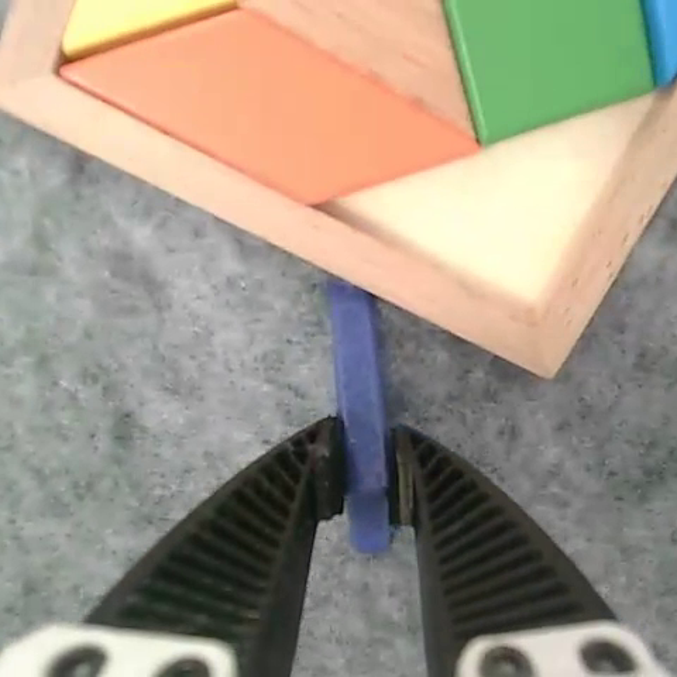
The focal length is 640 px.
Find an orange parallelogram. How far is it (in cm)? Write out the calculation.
Location: (260, 107)
Opposite edges: (238, 170), (305, 41)
Size in the image = √((305 − 238)² + (170 − 41)²) = 145 px
Physical size ≈ 2.7 cm
Depth = focal length × physical size ÷ size in the image = 640 × 2.7 ÷ 145 = 11.9 cm
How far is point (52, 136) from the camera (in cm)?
12.3
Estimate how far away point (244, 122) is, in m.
0.122
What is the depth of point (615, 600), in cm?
16.0
